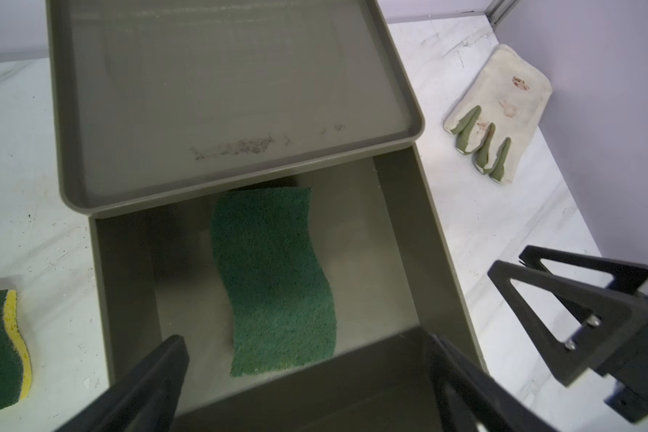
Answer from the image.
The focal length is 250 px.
- You're trying to reach the green sponge @ column 274, row 278. Move left or right?
= left
- Would the green sponge @ column 274, row 278 remain out ahead of the end effector after it moves 3 centimetres forward?
= Yes
